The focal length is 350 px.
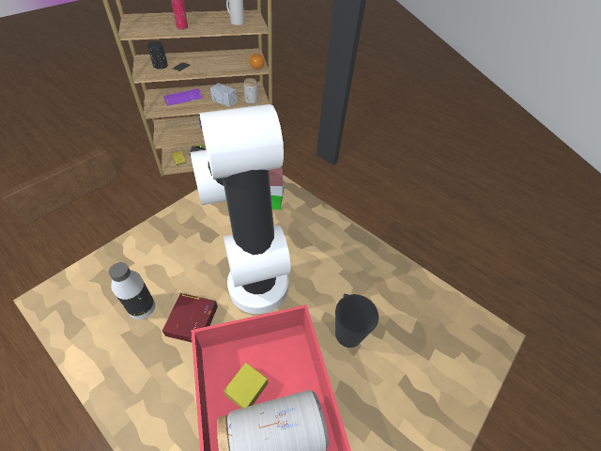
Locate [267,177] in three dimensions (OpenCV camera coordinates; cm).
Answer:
(-5.1, -7.4, 53.0)

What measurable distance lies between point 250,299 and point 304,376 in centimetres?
17.0

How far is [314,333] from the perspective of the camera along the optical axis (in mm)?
587

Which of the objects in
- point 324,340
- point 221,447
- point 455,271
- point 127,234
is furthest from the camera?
point 455,271

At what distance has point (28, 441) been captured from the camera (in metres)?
1.229

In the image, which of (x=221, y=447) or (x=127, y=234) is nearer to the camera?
(x=221, y=447)

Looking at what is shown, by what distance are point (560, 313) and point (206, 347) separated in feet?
5.827

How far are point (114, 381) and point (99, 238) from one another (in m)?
1.434

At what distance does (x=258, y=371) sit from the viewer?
61.1 cm

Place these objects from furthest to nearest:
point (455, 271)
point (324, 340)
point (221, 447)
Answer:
point (455, 271) > point (324, 340) > point (221, 447)

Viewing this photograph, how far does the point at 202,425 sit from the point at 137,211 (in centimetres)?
167.3

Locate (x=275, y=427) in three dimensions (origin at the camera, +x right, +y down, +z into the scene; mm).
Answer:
(-34, 280, 481)

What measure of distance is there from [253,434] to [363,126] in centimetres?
241.6

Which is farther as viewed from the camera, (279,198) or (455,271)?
(455,271)

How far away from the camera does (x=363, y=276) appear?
0.752 m

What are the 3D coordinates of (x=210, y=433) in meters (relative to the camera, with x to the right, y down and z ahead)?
(-0.141, 0.327, 0.547)

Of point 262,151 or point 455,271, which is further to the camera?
point 455,271

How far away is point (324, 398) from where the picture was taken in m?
0.579

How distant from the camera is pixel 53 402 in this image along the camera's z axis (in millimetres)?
1311

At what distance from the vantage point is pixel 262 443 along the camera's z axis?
471 mm

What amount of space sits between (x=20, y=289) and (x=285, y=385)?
5.279 feet

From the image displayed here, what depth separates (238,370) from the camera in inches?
24.01

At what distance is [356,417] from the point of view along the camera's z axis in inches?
22.65
